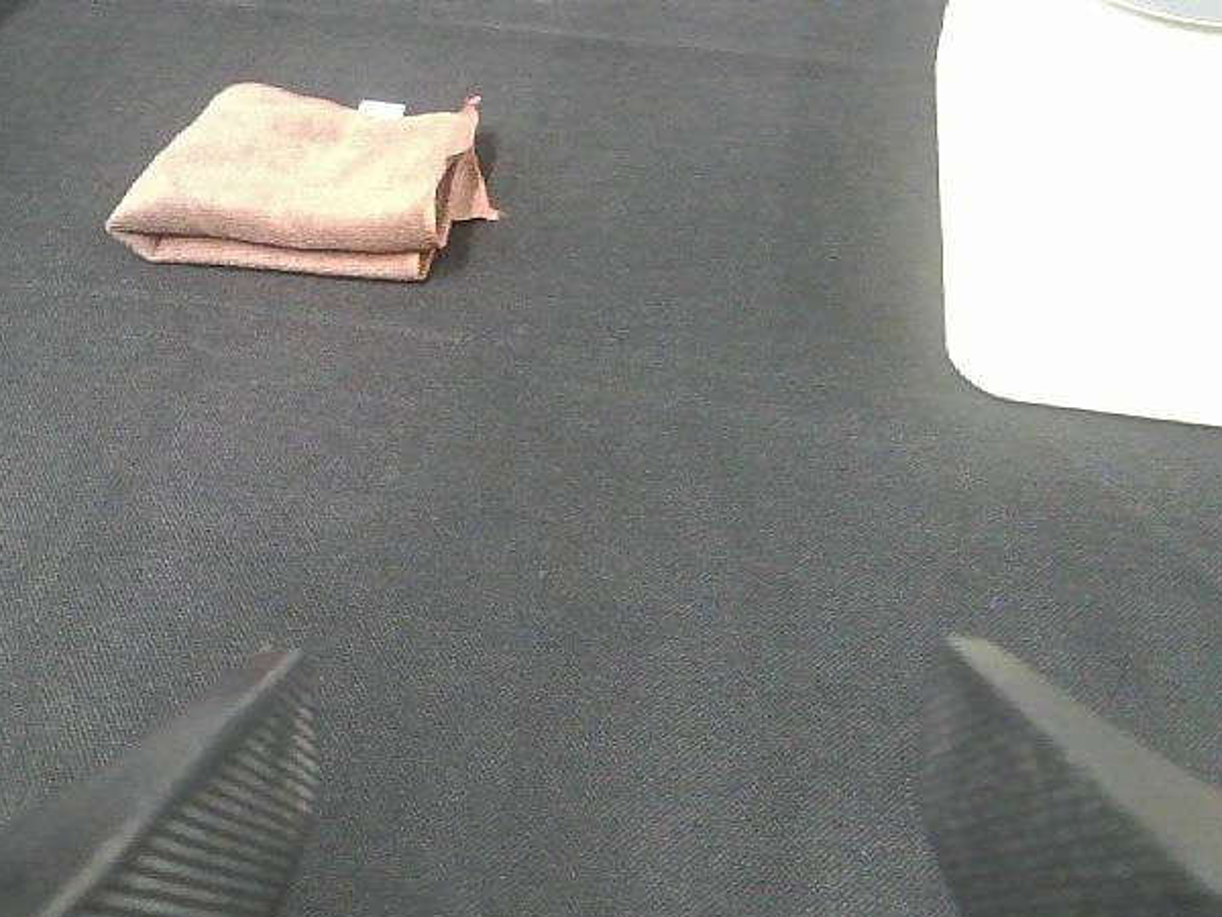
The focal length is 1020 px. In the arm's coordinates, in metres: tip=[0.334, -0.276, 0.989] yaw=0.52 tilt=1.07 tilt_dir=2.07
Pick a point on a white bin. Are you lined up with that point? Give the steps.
White bin: at (1104, 123)
Where the gripper would land if lowered straight down: below the image
Gap right in the image ≈ 0.174 m
Gap up in the image ≈ 0.254 m
Image right, in the arm's axes = (cos(yaw), sin(yaw)) = (cos(0.52), sin(0.52)) = (0.868, 0.497)
Image up, in the arm's axes = (-sin(yaw), cos(yaw)) = (-0.497, 0.868)
Move = gap right * image right + gap up * image up = 0.174 * (0.868, 0.497) + 0.254 * (-0.497, 0.868) = (0.025, 0.307) m
Goal = tip + move = (0.334, -0.276) + (0.025, 0.307) = (0.359, 0.031) m
Distance to move = sqrt(0.025^2 + 0.307^2) = 0.308 m
Lined up (within 0.02 m)? 0.308 >= 0.02, so no
